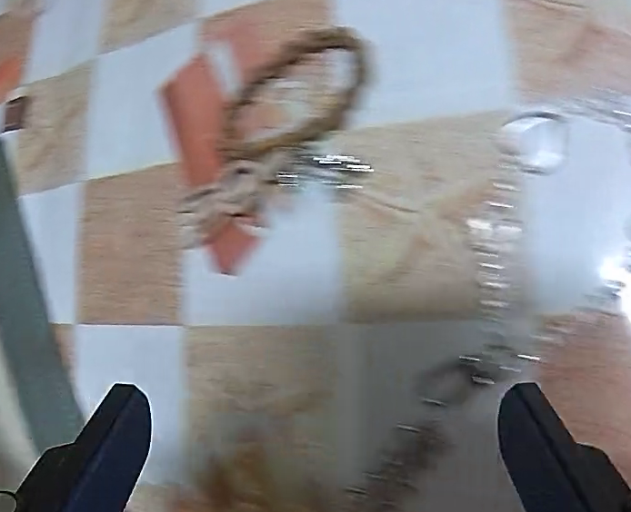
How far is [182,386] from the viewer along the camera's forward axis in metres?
0.211

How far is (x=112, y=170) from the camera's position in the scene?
241 mm

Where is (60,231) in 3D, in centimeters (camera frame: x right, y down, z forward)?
(-12.4, -1.2, 25.2)

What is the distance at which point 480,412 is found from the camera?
0.164 metres

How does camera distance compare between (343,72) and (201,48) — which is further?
(201,48)

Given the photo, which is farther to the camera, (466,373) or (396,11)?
(396,11)

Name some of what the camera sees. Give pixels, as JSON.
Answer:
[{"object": "silver chain", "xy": [492, 264]}, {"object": "brown bead bracelet", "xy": [297, 96]}]

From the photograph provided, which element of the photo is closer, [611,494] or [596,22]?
[611,494]

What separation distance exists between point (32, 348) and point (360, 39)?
0.638 ft

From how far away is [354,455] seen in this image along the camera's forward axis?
7.04 inches

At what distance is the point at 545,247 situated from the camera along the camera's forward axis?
16.1cm

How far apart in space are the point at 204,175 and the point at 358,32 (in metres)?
0.082

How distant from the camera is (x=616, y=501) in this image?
0.236 ft

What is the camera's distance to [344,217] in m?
0.191

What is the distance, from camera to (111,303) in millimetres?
231

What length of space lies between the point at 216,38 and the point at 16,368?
0.168m

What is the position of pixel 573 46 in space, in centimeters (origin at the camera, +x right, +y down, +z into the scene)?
(8.6, -7.0, 16.3)

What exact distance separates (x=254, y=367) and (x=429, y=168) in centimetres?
9.3
